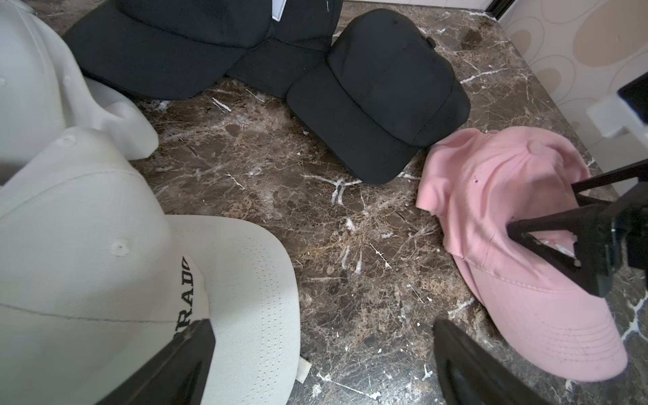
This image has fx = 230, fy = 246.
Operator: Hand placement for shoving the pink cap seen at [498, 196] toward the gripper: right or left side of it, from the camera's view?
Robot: Right.
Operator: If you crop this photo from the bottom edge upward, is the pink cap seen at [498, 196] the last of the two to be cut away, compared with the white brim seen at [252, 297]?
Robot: Yes.
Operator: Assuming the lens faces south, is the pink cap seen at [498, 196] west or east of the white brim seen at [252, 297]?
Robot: West.
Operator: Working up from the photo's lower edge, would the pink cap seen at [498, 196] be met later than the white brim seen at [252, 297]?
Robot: Yes.
